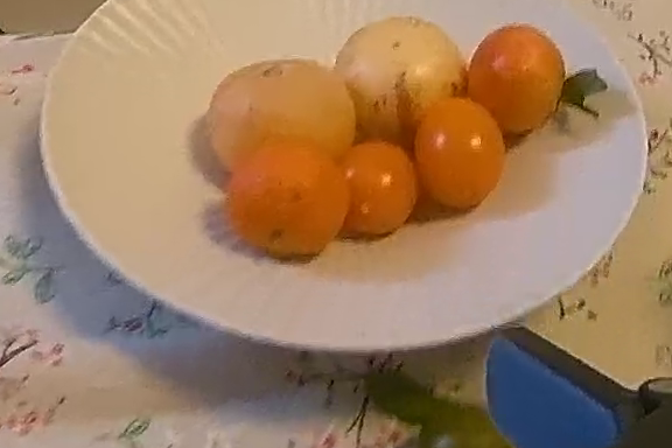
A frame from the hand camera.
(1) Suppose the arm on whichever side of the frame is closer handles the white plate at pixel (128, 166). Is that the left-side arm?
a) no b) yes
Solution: b
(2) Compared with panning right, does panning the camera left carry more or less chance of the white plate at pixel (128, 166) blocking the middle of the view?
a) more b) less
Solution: a
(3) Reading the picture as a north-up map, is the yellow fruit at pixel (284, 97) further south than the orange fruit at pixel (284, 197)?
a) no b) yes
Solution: a
